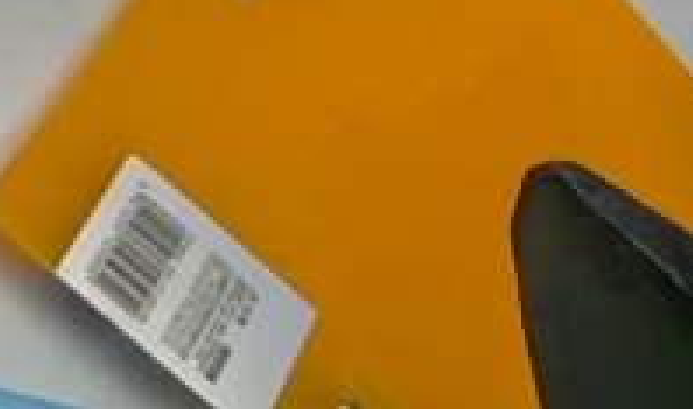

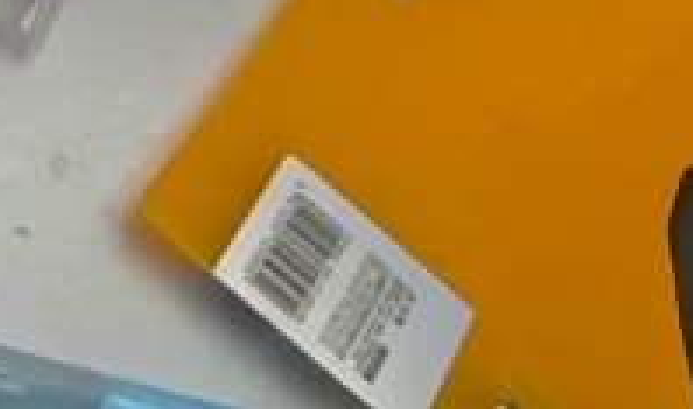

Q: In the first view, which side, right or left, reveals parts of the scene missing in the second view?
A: right
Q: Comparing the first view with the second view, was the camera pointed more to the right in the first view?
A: yes
